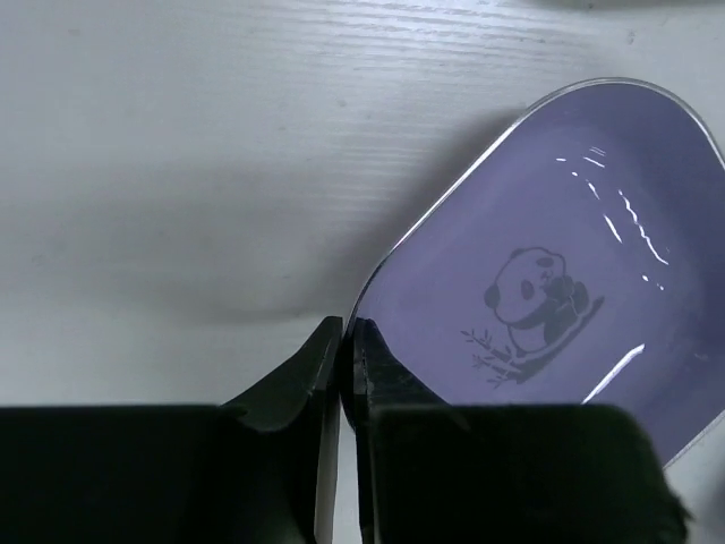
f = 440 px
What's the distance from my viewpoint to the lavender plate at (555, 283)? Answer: 6.8 inches or so.
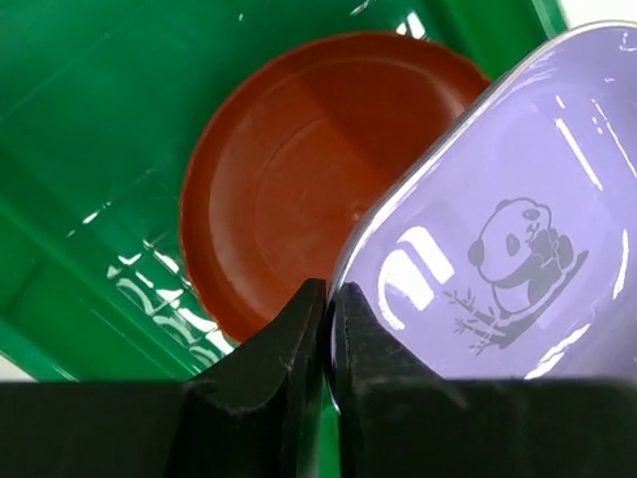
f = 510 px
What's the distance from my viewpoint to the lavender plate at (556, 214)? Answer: 6.6 inches or so.
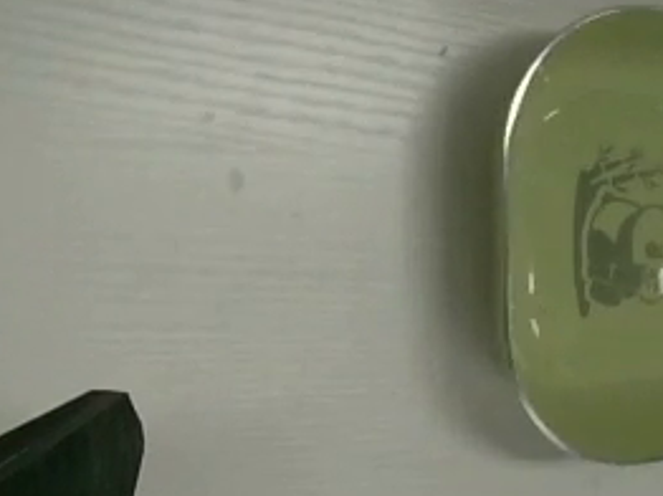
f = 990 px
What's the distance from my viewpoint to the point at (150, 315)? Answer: 11.4 inches or so.
